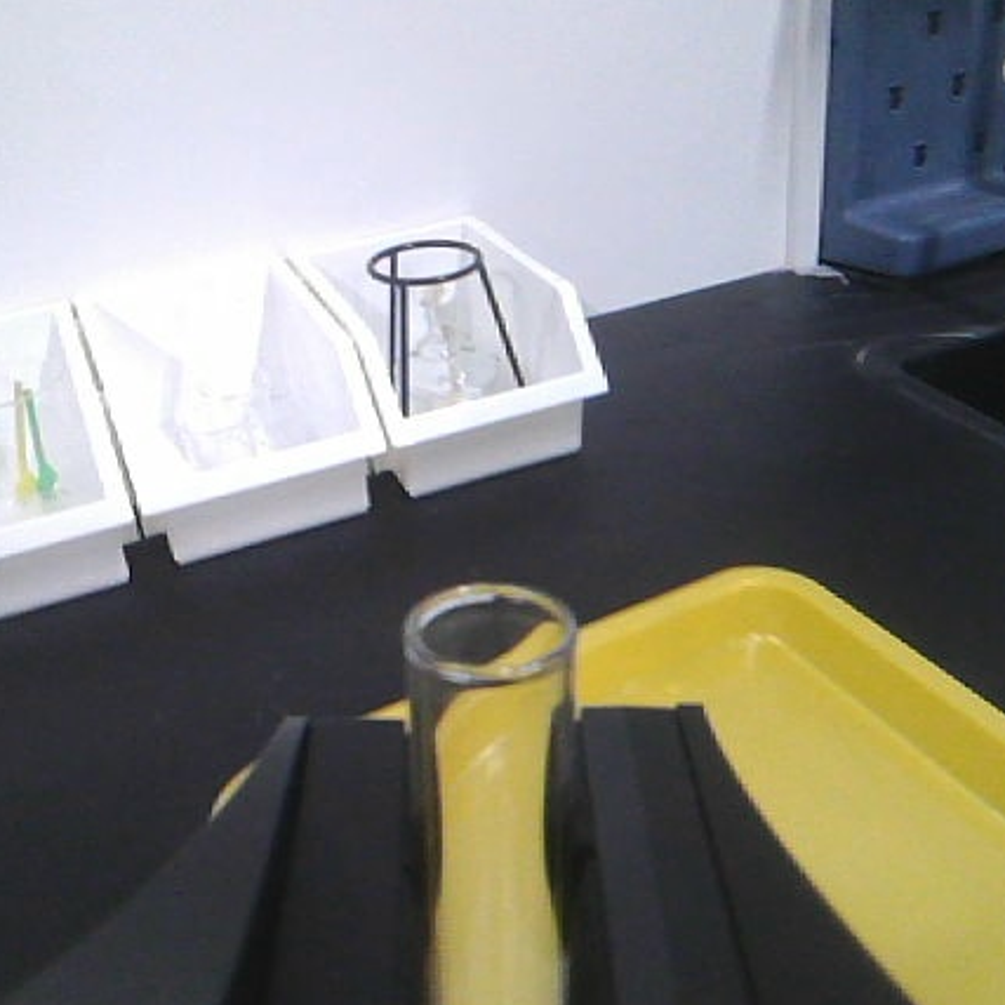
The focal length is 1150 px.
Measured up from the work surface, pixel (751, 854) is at thirty-two centimetres.
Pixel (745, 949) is thirty-three centimetres above the work surface.
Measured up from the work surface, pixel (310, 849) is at thirty-two centimetres.
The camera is forty centimetres above the work surface.
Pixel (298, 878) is thirty-two centimetres above the work surface.
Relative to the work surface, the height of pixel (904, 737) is zero centimetres.
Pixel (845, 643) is two centimetres above the work surface.
